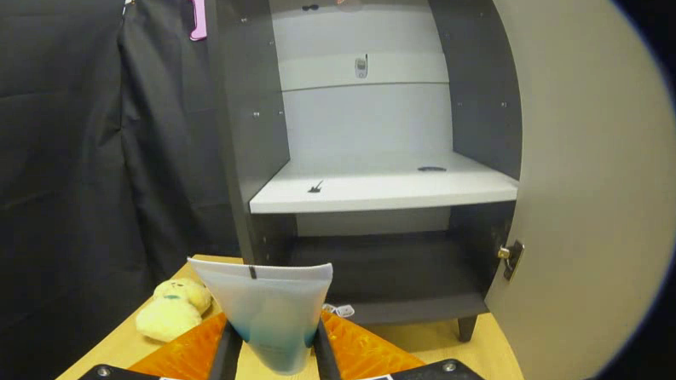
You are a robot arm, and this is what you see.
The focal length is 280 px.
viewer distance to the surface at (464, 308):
35.5 centimetres.
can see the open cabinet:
Y.
